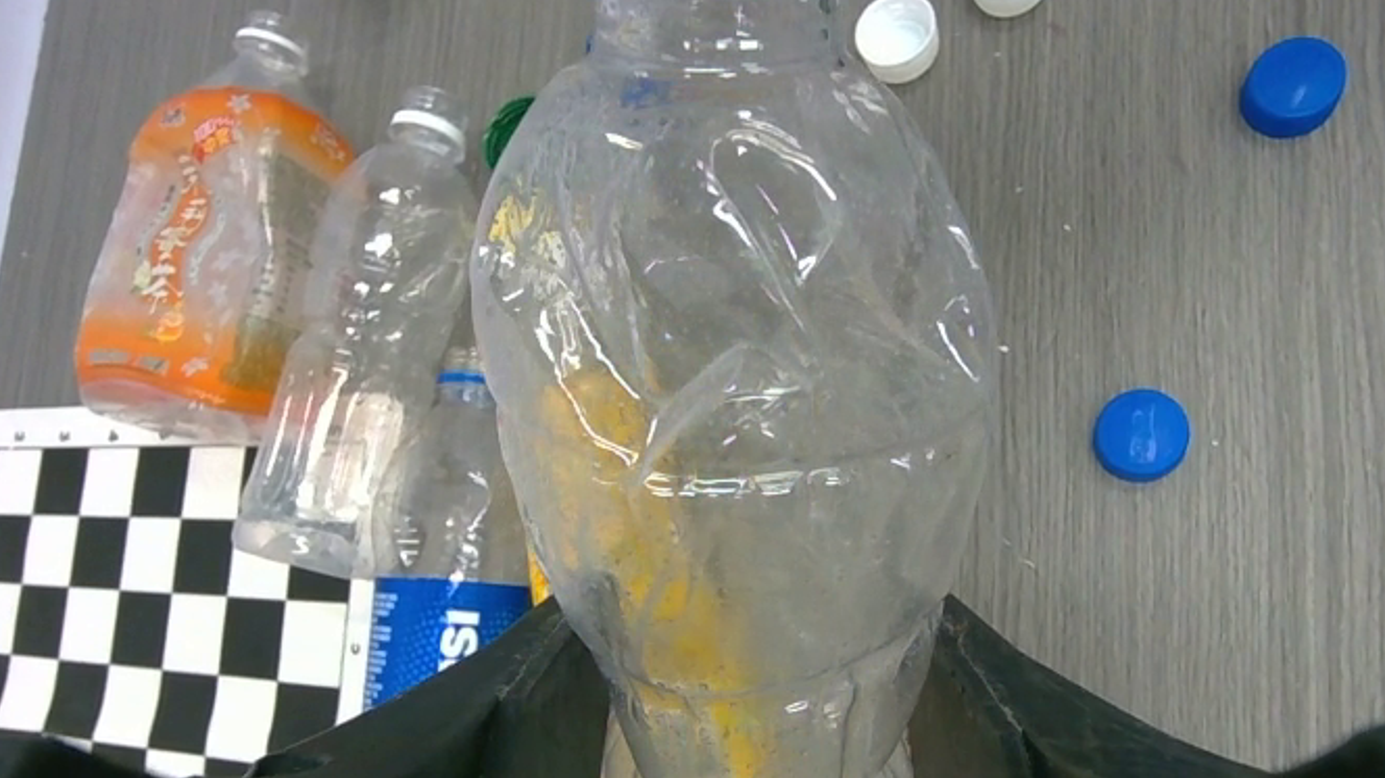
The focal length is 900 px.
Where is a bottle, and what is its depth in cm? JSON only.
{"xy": [397, 220], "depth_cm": 36.8}
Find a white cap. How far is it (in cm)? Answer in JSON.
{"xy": [895, 28], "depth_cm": 34.7}
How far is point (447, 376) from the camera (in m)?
0.352
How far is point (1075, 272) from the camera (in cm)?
32.1
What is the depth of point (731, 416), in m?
0.087
